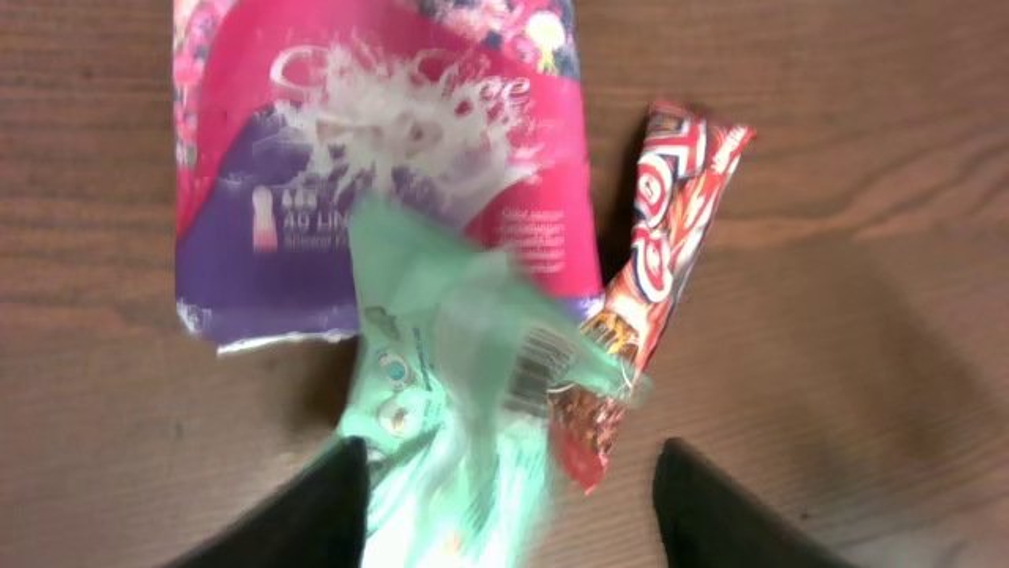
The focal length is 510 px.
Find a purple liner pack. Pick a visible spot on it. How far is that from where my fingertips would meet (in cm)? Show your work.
Where the fingertips would meet: at (503, 466), depth ≈ 9.5 cm
Purple liner pack: at (404, 100), depth ≈ 15.2 cm
Ahead = object depth − fingertip depth = 15.2 − 9.5 = 5.7 cm
Right of the fingertips ≈ -3.0 cm
Down from the fingertips ≈ -8.9 cm
Distance = √(ahead² + right² + down²) = √(5.7² + (-3.0)² + (-8.9)²) = 11.0 cm
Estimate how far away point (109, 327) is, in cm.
17.8
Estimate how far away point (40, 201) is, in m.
0.175
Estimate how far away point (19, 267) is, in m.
0.172
